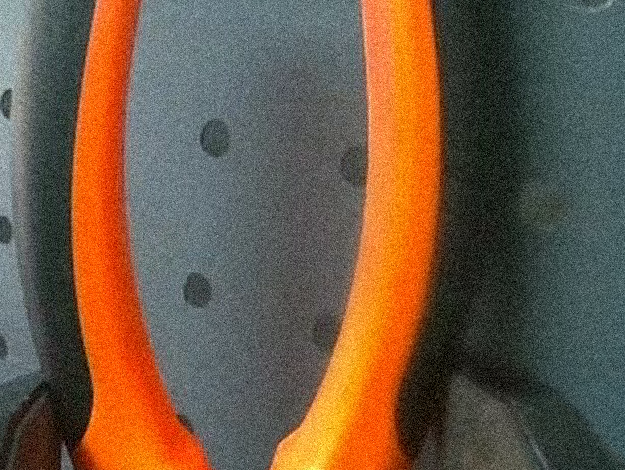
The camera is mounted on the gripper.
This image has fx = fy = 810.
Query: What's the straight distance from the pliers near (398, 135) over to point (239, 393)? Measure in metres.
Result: 0.057 m
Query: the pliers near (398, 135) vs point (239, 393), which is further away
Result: Point (239, 393)
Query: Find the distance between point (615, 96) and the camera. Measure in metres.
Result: 0.100 m
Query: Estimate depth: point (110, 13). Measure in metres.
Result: 0.081 m
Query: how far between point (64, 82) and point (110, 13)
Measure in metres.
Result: 0.009 m
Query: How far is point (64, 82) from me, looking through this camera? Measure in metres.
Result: 0.079 m
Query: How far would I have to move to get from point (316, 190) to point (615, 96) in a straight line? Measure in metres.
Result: 0.039 m
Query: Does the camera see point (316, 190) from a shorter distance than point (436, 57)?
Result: Nope
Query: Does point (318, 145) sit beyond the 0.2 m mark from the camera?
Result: Nope
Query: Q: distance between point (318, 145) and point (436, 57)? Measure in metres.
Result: 0.031 m
